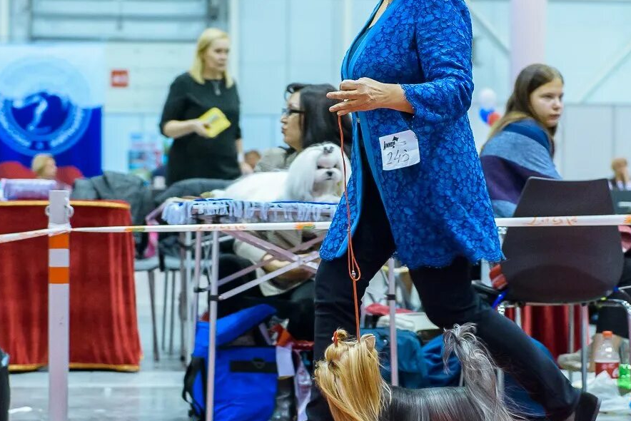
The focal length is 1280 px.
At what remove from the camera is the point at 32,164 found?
11.0 meters

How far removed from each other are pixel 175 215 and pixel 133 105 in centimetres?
1273

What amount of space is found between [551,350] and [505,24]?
11.8 meters

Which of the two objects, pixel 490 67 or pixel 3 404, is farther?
pixel 490 67

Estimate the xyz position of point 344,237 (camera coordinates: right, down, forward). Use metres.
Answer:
(0.06, 0.06, 2.74)

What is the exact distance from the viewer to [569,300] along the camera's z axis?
358 centimetres

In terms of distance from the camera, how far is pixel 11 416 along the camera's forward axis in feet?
12.9

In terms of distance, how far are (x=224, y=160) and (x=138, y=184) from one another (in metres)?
0.47

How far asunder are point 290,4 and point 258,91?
3.78 feet

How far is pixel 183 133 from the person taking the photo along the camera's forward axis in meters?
5.66

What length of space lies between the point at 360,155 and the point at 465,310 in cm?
40

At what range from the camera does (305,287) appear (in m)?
3.77

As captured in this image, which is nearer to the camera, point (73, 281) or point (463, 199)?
point (463, 199)

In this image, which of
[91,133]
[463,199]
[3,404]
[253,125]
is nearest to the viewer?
[463,199]

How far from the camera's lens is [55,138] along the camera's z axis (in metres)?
11.8

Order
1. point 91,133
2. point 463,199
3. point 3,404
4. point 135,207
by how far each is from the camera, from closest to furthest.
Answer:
point 463,199 < point 3,404 < point 135,207 < point 91,133

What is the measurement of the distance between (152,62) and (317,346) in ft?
44.6

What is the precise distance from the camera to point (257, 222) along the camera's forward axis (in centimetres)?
354

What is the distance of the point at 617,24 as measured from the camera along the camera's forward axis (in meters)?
16.2

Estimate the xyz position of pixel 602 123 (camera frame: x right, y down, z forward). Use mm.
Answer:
(3300, -1003, 14781)

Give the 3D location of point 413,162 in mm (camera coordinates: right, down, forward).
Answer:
(199, -97, 2606)

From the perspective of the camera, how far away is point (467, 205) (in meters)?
2.66
